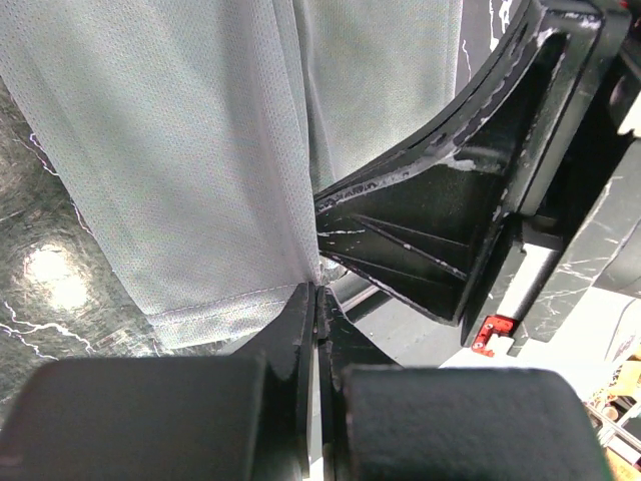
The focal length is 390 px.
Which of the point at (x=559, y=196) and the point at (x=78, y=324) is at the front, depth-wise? the point at (x=559, y=196)
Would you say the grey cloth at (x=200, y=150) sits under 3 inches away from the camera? no
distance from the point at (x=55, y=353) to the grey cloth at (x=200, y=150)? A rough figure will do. roughly 4 inches
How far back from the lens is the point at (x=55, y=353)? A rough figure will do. roughly 7 inches
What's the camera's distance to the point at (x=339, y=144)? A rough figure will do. roughly 8 inches
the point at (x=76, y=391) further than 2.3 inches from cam no
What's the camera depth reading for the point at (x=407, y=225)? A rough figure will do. roughly 5 inches
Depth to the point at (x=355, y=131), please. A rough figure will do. roughly 8 inches
